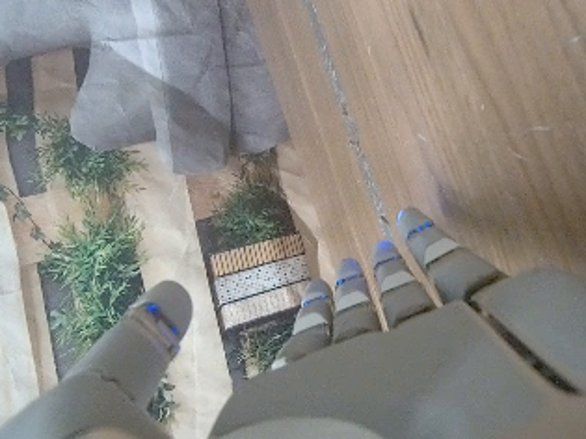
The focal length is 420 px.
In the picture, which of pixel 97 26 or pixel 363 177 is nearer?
pixel 363 177

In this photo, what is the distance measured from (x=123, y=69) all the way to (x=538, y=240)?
595 mm

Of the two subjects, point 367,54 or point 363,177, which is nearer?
point 367,54

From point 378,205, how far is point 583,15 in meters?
0.212

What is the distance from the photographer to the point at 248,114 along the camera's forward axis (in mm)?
598

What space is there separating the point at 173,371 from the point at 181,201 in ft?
0.627

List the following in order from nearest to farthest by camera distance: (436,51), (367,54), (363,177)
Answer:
(436,51) < (367,54) < (363,177)

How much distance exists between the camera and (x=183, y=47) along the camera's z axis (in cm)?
61.2

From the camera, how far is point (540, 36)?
11.9 cm

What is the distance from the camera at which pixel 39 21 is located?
1.995 feet

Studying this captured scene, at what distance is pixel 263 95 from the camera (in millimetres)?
603

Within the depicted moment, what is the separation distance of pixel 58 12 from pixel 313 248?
45.3 cm

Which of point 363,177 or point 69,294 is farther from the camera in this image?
point 69,294

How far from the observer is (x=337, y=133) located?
1.179 feet

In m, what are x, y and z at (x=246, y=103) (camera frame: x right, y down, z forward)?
(-0.061, -0.150, 0.602)

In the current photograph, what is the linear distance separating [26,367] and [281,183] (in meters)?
0.357

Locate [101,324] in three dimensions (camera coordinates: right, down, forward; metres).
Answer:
(-0.225, 0.117, 0.526)

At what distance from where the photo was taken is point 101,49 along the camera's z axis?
2.017 ft

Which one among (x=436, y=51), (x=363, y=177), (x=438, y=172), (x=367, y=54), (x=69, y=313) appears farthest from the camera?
(x=69, y=313)

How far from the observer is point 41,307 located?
522 mm

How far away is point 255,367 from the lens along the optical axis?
0.527 metres

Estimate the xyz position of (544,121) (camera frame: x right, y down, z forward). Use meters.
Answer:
(0.081, -0.029, 0.126)

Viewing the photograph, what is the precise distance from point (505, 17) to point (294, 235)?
0.446 meters
